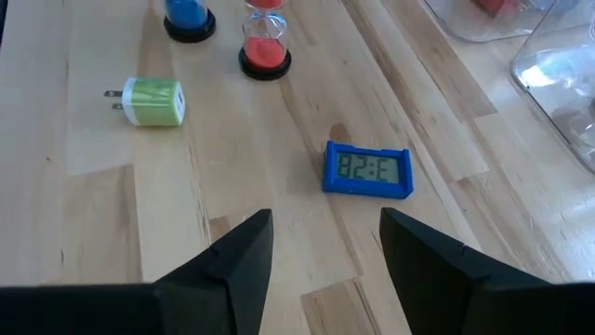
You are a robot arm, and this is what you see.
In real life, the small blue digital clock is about 62 millimetres long.
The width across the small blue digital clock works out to 34 millimetres.
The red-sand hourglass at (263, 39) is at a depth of 240 millimetres.
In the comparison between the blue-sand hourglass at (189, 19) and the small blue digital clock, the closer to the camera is the small blue digital clock.
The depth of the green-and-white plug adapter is 208 millimetres.
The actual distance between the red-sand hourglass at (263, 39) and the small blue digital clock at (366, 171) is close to 133 millimetres.
